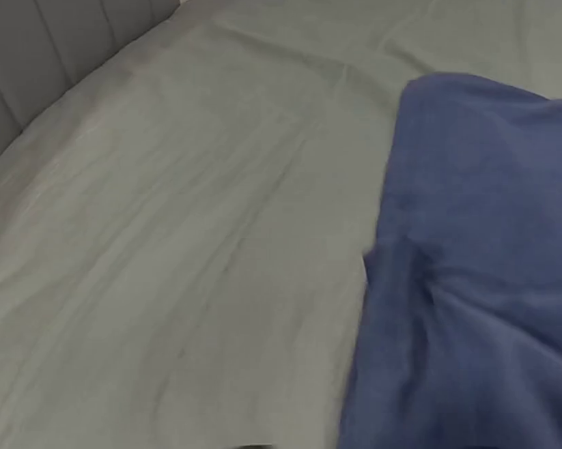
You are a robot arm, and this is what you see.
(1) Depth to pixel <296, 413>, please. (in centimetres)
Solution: 17.0 cm
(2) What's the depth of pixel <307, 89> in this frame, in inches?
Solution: 15.4 in
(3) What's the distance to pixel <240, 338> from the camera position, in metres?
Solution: 0.208 m
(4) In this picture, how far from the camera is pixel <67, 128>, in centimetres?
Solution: 51.1 cm
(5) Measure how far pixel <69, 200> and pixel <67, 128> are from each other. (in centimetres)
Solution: 20.9 cm
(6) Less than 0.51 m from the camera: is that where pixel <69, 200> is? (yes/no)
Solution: yes
